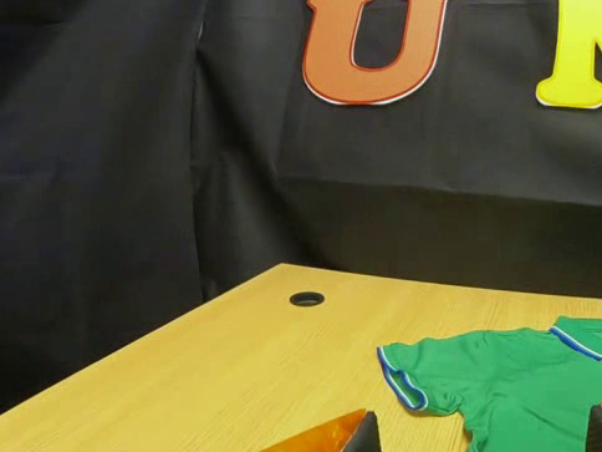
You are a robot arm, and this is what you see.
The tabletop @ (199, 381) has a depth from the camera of 41.2 cm.
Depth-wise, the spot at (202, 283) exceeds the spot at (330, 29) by 24.3 cm.
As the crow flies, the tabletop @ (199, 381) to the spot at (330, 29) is 64.2 cm.
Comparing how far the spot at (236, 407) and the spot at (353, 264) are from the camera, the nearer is the spot at (236, 407).
